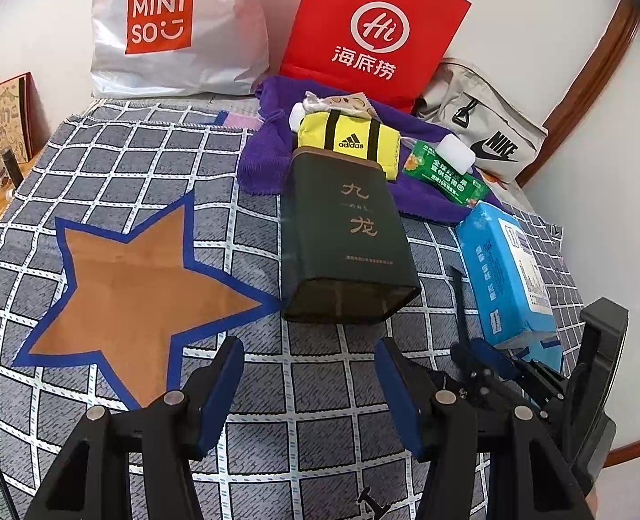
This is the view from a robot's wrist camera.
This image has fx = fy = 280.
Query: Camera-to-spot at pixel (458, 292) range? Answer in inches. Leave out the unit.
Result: 10.6
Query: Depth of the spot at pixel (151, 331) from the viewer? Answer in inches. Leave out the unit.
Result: 5.9
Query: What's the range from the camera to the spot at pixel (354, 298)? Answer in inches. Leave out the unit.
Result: 6.7
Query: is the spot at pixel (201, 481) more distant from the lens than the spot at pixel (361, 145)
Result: Nope
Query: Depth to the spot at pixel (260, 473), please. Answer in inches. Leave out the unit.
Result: 5.1
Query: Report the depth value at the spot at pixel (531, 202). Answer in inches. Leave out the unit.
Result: 25.9
